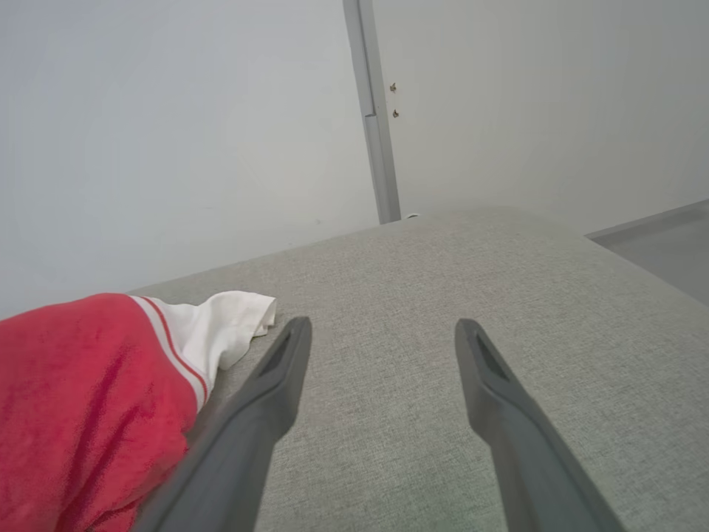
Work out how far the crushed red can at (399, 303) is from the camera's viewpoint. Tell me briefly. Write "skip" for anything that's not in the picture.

skip

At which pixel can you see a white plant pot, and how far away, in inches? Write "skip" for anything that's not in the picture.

skip

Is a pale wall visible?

yes

